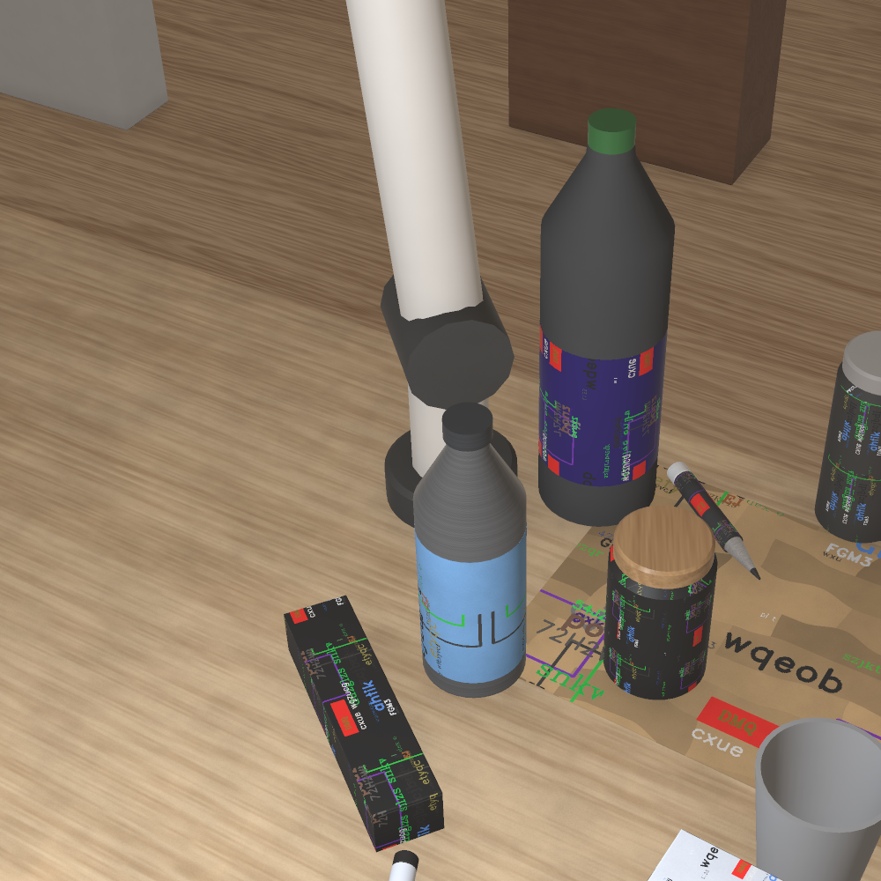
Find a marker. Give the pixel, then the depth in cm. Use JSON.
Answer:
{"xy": [710, 514], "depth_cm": 114.8}

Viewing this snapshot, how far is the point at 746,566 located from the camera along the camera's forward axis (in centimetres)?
111.6

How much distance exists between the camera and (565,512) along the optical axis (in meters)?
1.167

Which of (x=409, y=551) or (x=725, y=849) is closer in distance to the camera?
(x=725, y=849)

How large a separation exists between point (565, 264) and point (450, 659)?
26.6 centimetres

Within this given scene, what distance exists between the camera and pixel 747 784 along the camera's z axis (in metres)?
0.987

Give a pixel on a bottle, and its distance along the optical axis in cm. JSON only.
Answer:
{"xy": [471, 560], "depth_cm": 96.2}

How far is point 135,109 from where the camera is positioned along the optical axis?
11.248ft

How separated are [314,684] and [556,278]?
0.306m

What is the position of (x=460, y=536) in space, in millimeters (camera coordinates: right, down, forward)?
(12, 57, 950)

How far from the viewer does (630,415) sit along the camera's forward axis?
3.606 feet

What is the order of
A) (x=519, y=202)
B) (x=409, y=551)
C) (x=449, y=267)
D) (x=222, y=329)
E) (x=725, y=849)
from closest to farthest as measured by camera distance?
(x=725, y=849) → (x=449, y=267) → (x=409, y=551) → (x=222, y=329) → (x=519, y=202)

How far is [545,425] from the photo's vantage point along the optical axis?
3.721ft

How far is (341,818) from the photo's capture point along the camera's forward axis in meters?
0.979

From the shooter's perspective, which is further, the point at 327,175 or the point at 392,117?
the point at 327,175

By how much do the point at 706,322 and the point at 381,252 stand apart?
0.641m

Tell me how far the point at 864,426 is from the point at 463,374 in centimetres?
27.2

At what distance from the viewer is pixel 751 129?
124.92 inches

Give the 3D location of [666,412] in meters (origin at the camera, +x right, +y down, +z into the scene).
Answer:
(0.378, -0.046, 2.659)
